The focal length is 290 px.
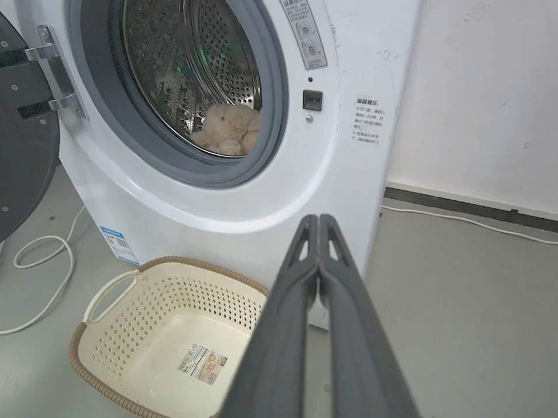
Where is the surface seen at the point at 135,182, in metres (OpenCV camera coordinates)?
(-0.267, -0.050, 0.561)

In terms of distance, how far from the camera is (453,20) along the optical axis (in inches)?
23.58

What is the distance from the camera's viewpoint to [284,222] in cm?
42.7

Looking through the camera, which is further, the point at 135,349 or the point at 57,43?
the point at 135,349

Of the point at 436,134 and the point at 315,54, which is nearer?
the point at 315,54

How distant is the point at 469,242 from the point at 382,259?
10.69 inches

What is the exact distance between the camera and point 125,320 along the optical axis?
0.558 metres

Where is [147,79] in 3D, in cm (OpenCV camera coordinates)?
(-23.6, -23.5, 53.3)

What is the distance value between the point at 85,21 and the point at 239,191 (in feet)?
1.013

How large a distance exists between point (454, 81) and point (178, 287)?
0.815m

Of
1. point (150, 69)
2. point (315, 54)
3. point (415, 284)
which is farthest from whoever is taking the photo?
point (415, 284)

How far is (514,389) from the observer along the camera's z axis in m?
0.474

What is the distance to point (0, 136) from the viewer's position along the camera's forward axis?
43.5cm

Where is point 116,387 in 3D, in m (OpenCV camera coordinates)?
(-0.257, 0.283, 0.471)

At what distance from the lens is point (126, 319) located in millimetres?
562

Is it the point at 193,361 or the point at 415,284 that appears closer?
the point at 193,361

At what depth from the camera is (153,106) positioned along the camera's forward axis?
1.793 ft

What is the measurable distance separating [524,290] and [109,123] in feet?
3.127

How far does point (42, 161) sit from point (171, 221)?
0.216 metres

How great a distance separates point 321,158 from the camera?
0.355 metres

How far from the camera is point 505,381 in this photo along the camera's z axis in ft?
1.593

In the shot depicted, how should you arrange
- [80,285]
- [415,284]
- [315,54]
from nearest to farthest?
1. [315,54]
2. [415,284]
3. [80,285]

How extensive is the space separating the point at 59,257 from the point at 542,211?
1.363 m
